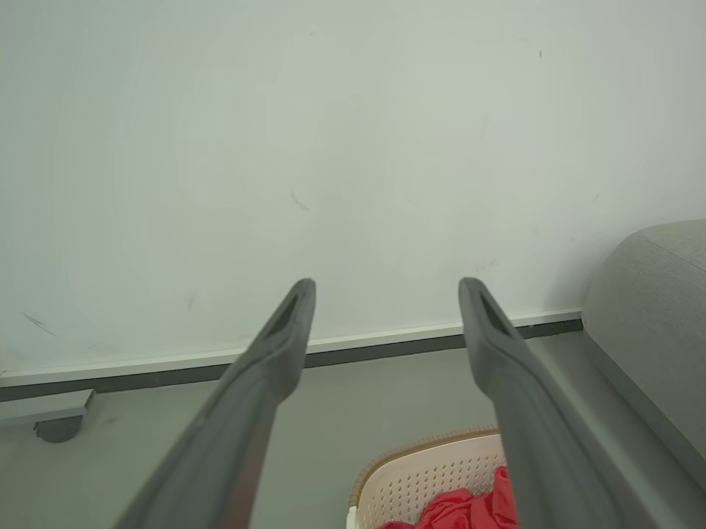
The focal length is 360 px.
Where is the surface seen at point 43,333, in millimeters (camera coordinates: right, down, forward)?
(-531, 120, 635)

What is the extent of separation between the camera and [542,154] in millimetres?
624

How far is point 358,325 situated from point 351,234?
20.0 cm

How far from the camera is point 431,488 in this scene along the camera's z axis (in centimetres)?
47.2

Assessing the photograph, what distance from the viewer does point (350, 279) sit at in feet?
2.243

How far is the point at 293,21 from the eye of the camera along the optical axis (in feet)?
1.637

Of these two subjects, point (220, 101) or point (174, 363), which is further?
point (174, 363)

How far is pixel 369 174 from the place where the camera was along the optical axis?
60.1 cm

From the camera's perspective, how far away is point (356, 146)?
0.579 meters

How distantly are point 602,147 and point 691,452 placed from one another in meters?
0.528

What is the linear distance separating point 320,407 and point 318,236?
1.061ft

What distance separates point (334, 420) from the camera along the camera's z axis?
0.652 meters

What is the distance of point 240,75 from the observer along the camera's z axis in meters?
0.518

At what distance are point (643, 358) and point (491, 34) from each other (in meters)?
0.567

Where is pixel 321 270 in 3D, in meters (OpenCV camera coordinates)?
(-0.057, 0.011, 0.665)

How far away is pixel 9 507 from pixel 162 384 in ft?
0.895

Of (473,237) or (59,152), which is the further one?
(473,237)

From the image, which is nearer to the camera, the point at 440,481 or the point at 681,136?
the point at 440,481

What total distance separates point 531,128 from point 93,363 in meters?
0.889

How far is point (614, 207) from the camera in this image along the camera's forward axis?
0.692 metres

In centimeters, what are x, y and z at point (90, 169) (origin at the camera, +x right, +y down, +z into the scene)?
(-37.7, -13.7, 54.2)
